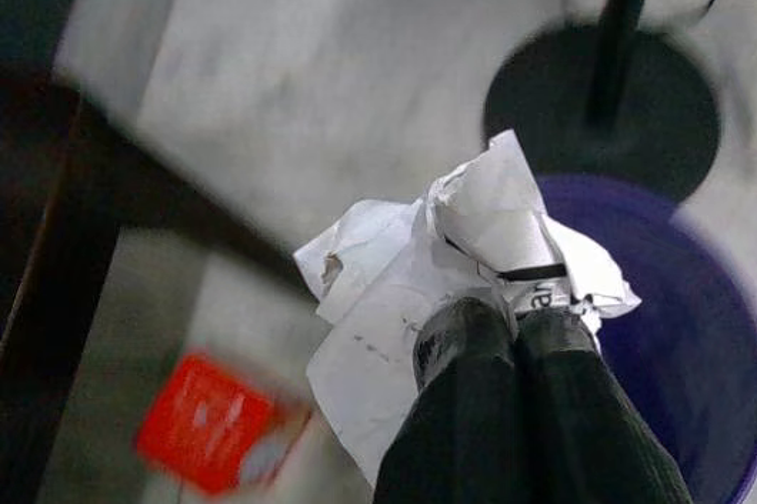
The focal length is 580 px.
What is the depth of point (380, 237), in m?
0.122
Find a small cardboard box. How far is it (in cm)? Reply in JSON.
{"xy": [223, 434], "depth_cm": 58.1}
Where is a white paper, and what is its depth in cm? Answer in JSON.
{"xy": [386, 264], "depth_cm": 11.5}
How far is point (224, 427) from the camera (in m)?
0.582
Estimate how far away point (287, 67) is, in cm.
80.6
